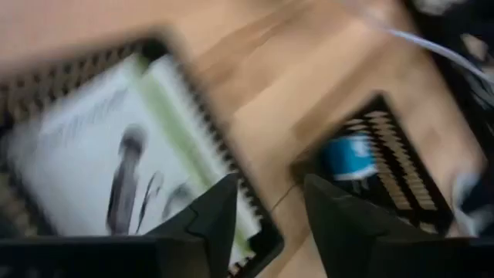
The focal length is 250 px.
| the small black basket near column 404, row 191 depth value | 0.25 metres |
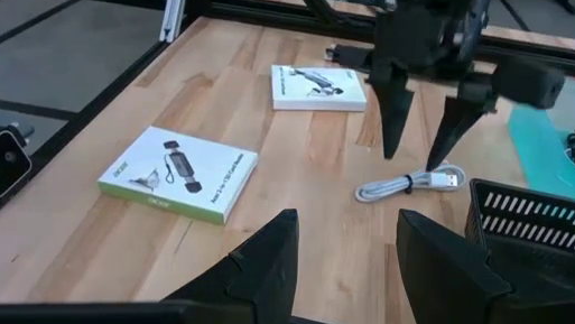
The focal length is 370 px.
| the black basket near column 572, row 229 depth value | 0.31 metres |
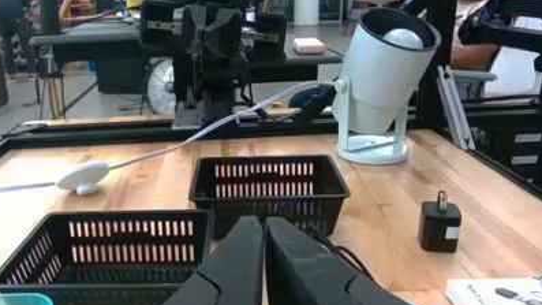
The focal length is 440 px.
| the small power adapter near column 441, row 214 depth value | 0.38 metres |
